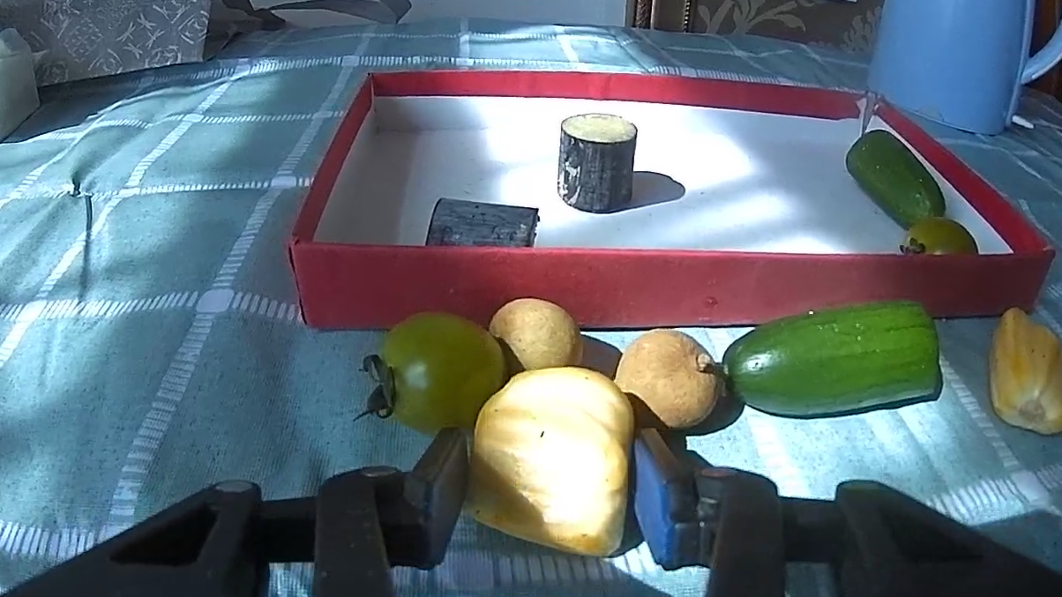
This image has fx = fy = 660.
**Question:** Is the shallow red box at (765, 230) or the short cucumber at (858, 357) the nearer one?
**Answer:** short cucumber

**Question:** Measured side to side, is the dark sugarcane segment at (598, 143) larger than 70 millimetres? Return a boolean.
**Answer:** False

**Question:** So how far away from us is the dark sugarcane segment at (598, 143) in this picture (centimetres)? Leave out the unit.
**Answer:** 26.6

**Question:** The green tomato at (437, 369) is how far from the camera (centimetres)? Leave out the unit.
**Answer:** 16.5

